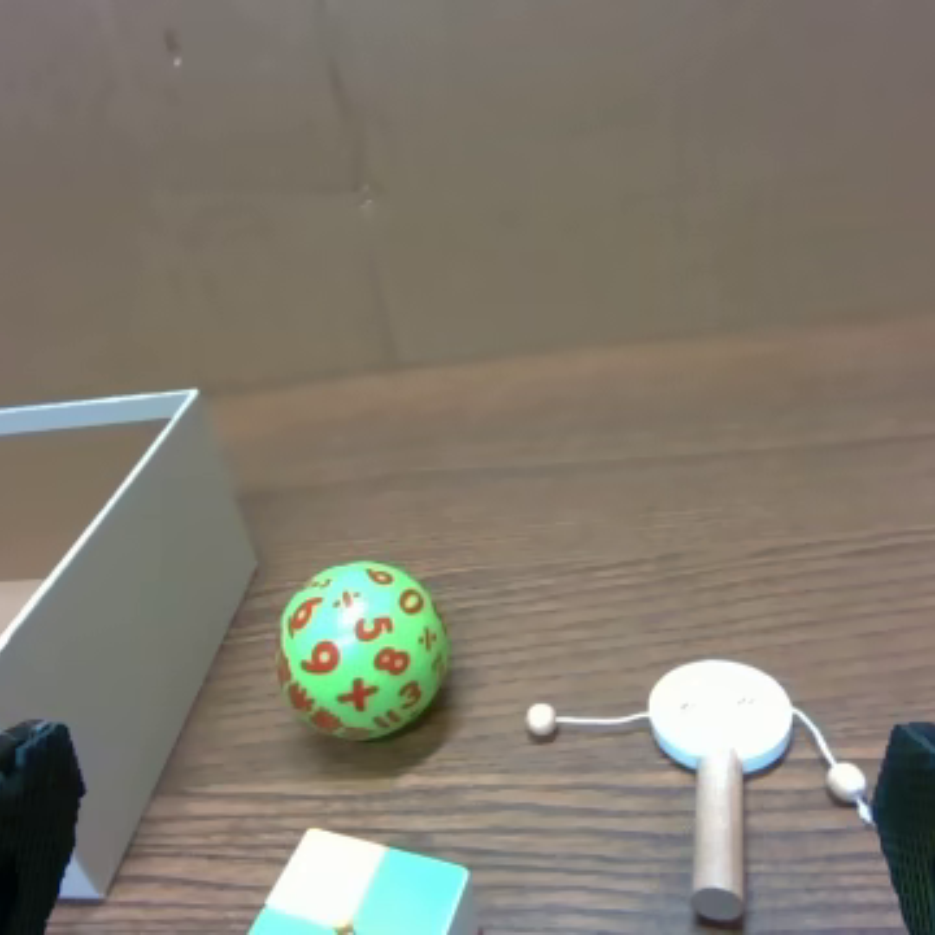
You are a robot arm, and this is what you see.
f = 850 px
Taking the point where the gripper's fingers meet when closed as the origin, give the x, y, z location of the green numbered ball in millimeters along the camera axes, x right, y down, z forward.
-35, 26, 202
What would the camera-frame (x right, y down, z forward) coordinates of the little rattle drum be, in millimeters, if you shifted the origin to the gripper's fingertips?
92, 55, 209
